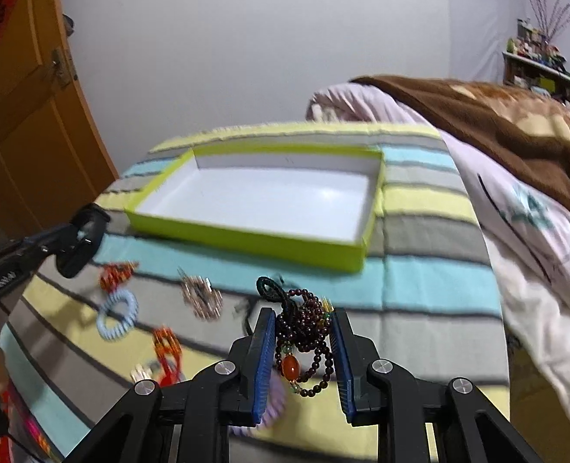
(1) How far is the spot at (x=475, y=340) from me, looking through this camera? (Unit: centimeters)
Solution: 13.5cm
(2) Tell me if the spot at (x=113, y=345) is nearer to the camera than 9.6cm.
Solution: No
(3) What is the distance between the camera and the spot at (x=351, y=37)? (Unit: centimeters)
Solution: 112.3cm
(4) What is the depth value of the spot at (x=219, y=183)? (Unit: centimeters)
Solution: 34.5cm
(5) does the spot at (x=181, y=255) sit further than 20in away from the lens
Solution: No
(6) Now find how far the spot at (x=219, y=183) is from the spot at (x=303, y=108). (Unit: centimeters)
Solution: 118.8cm
